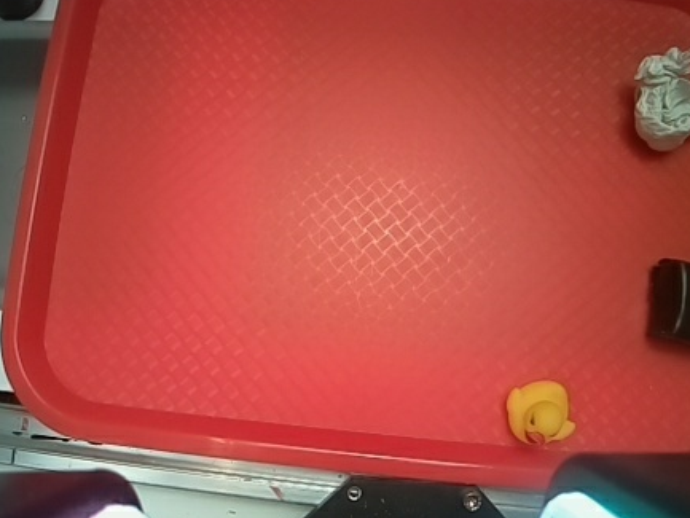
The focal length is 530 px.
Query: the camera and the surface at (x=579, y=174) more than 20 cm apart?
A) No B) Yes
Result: B) Yes
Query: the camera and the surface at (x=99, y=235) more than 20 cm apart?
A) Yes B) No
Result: A) Yes
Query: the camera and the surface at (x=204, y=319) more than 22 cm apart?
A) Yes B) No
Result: A) Yes
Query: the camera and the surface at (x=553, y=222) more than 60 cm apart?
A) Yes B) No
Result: B) No
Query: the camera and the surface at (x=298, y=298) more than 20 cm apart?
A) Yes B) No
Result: A) Yes
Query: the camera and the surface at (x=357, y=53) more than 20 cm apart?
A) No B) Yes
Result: B) Yes
